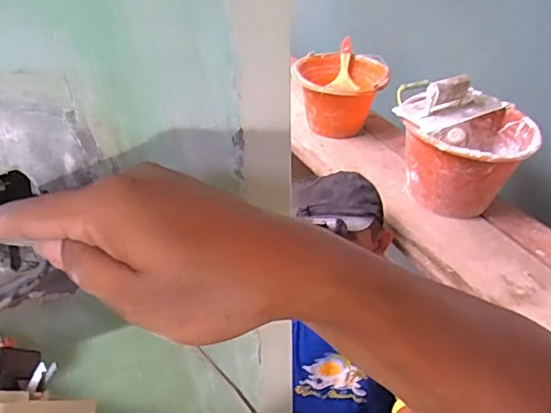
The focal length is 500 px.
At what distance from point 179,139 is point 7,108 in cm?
8.2

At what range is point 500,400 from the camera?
0.853 feet

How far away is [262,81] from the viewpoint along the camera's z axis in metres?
0.267

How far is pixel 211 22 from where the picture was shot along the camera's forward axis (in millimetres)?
237

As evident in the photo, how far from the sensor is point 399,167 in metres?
1.225

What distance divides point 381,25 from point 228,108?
75.88 inches

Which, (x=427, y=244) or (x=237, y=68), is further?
(x=427, y=244)

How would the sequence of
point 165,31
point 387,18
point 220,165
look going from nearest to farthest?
point 165,31 → point 220,165 → point 387,18

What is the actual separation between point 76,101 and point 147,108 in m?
0.033

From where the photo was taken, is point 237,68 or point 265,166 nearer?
point 237,68

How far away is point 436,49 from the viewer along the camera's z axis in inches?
72.27

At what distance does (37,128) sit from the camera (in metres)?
0.233

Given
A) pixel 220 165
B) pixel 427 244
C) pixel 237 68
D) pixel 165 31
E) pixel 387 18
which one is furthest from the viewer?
pixel 387 18

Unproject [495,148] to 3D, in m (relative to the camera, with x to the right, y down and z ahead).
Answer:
(0.505, -0.134, 1.149)

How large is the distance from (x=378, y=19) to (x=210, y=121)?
6.364ft

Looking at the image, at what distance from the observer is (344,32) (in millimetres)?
2144

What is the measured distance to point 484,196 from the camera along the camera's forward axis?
1.053m

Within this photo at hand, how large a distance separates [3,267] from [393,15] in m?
1.928

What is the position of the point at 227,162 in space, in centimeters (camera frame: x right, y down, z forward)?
(-2.8, -2.6, 29.0)

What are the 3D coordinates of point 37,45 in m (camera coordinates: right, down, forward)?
(-0.101, -0.068, 0.212)

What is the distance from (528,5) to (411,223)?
2.517 ft

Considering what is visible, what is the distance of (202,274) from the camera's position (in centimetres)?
20.3
